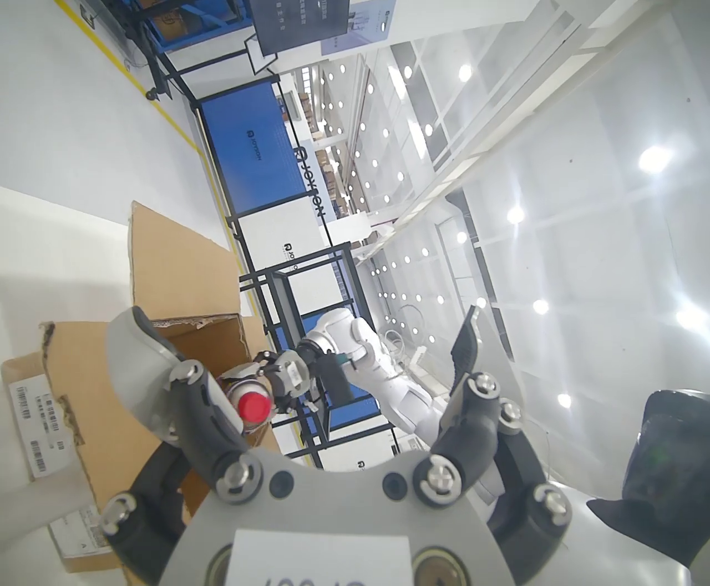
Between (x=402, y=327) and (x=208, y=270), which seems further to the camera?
(x=402, y=327)

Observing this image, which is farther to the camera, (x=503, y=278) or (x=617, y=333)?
(x=503, y=278)

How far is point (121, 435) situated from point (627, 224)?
5.105m

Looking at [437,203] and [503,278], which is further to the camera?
[437,203]

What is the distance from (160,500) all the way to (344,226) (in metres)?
6.294

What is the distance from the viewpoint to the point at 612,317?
138.89 inches

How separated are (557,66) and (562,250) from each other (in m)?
2.458

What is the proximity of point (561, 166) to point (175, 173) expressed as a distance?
496.7 cm

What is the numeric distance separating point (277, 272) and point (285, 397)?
0.838 m

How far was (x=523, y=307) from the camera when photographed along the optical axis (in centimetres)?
468.6

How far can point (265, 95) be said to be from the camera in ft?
10.270

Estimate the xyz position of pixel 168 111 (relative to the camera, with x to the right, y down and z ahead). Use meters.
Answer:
(-1.607, -1.758, 2.374)

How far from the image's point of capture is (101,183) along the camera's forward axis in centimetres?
131.0

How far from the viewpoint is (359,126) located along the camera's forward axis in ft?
19.978

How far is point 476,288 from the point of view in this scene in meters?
5.428

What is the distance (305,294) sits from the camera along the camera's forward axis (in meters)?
3.306

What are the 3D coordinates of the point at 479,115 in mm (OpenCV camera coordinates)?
(2176, -2826, 3957)

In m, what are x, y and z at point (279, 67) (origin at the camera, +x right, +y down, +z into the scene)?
(-0.691, -2.659, 2.941)

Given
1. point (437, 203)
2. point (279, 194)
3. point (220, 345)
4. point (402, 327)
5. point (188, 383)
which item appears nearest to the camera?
point (188, 383)

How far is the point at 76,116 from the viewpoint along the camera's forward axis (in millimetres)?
1223

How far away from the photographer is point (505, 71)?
346.6 cm

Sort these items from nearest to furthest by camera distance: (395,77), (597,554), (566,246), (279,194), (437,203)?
1. (597,554)
2. (279,194)
3. (566,246)
4. (395,77)
5. (437,203)

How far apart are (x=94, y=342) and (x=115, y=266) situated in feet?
1.236
